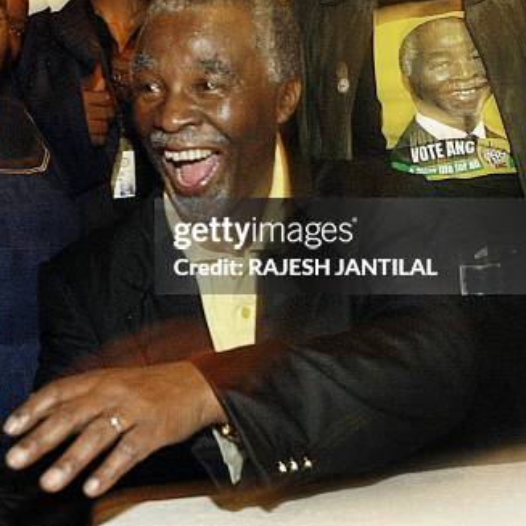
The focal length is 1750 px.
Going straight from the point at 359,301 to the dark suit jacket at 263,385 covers 0.7 ft.
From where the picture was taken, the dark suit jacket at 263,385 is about 7.2 ft away.
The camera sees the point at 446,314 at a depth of 7.7 ft.
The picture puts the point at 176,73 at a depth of 7.4 ft.
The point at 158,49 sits 7.5 ft from the camera.
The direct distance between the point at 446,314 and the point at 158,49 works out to 1.7 ft.
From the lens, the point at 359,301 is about 7.6 ft away.
